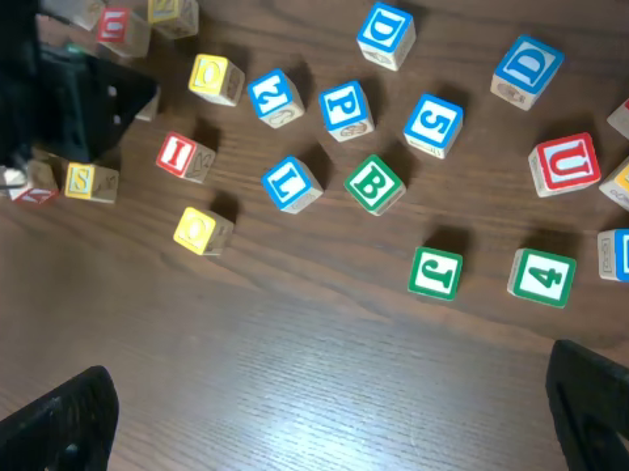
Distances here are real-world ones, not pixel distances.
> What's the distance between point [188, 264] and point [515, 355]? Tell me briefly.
Roughly 26.4 cm.
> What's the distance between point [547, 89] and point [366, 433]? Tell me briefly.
Roughly 27.6 cm.
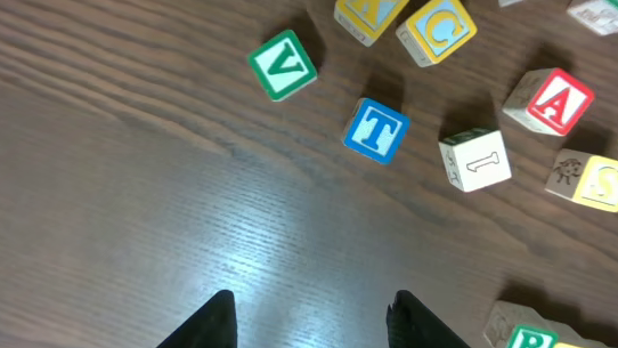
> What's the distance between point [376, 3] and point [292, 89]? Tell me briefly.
Roughly 6.5 cm.
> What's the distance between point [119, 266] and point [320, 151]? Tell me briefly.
Roughly 17.1 cm.
